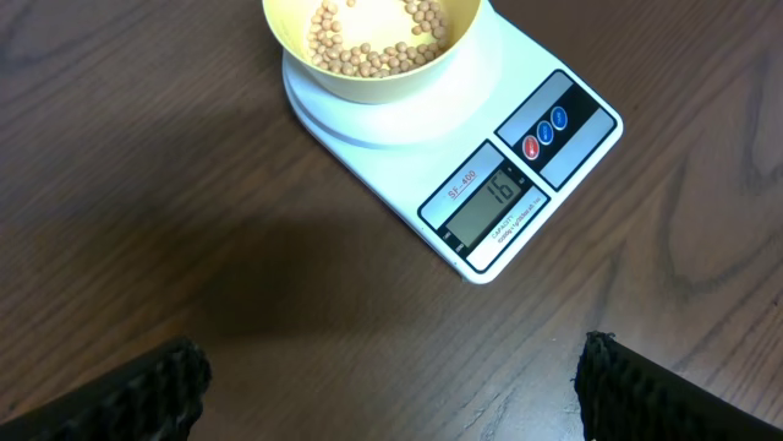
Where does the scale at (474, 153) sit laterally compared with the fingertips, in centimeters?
Close to 5.1 centimeters to the right.
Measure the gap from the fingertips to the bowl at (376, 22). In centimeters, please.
approx 22.4 centimeters
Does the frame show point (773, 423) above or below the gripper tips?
In the frame, point (773, 423) is below the gripper tips.
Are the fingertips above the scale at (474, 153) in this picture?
No.
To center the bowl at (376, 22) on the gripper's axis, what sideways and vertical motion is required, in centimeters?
Move 1.1 centimeters to the left and 7.4 centimeters up.
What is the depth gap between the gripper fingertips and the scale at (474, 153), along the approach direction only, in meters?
Estimated 0.173 meters.
